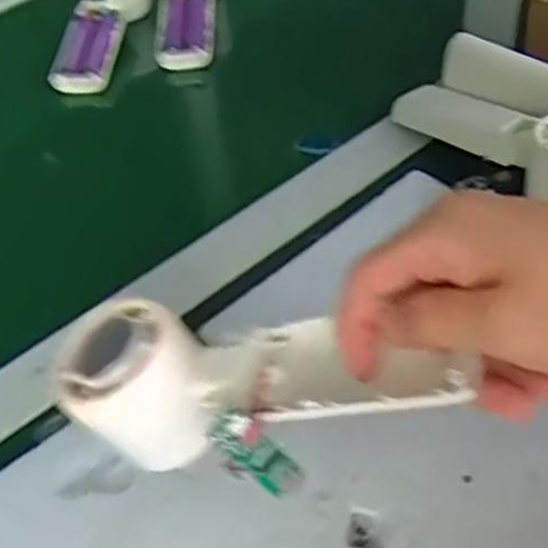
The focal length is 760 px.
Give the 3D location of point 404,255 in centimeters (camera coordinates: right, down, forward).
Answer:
(4.5, -0.6, 25.9)

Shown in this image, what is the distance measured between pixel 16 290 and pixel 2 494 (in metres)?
0.346

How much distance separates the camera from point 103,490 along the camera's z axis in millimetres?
344

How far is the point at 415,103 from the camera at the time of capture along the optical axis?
1.661 feet

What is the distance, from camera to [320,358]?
29.5 centimetres

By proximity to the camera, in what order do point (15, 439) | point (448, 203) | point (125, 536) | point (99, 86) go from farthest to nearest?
point (99, 86) > point (15, 439) > point (125, 536) > point (448, 203)

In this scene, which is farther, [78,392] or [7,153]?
[7,153]

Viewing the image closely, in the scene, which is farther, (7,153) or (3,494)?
(7,153)

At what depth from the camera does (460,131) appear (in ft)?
1.548

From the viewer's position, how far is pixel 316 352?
29.6 centimetres

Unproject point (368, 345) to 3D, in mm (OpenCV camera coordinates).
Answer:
(35, 26, 280)

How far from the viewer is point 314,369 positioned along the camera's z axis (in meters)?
0.295

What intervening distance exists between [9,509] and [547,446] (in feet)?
0.787

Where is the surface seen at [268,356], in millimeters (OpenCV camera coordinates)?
(-2, 33, 302)

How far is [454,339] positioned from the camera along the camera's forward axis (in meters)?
0.256

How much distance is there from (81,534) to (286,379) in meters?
0.120

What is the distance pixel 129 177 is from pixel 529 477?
1.363 feet

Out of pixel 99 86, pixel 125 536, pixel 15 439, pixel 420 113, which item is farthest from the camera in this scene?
pixel 99 86

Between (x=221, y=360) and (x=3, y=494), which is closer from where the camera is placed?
(x=221, y=360)

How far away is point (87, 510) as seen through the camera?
33.8cm

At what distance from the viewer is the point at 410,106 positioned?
0.507m

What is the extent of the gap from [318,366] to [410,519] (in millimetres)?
85

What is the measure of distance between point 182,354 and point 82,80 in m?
0.360
